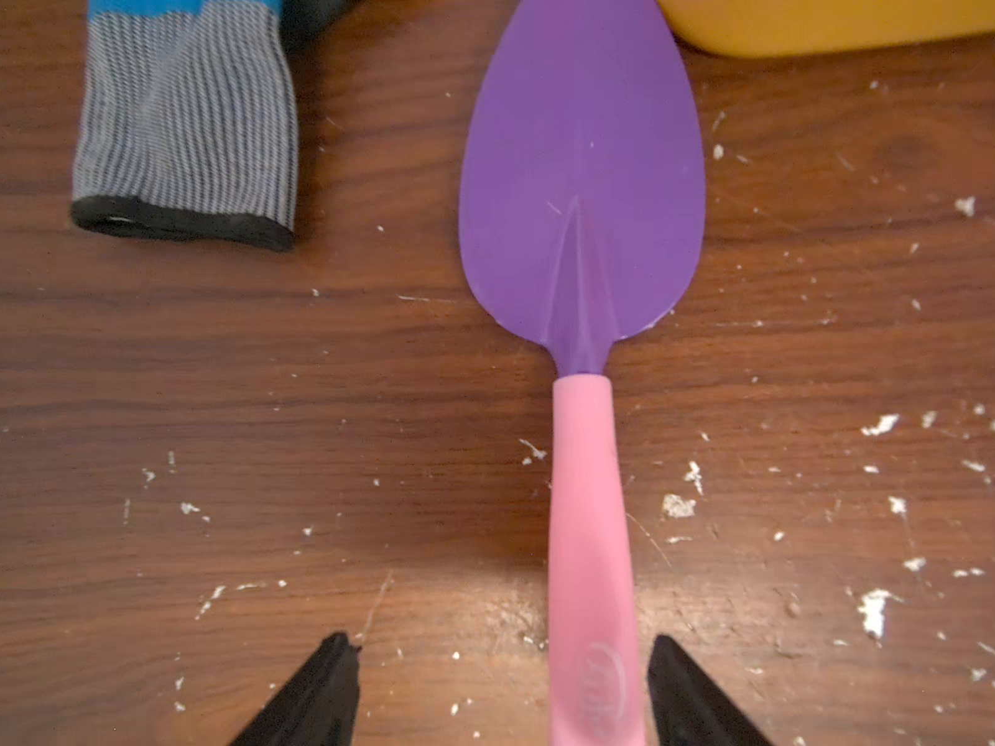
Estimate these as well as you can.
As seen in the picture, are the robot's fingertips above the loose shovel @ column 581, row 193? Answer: No
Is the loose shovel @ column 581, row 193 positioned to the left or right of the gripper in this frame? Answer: Right
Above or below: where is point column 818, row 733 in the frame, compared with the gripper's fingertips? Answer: Below
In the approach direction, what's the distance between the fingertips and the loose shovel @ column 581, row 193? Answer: 0.07 metres
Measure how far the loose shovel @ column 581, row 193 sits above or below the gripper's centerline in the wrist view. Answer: Up by 0.08 metres
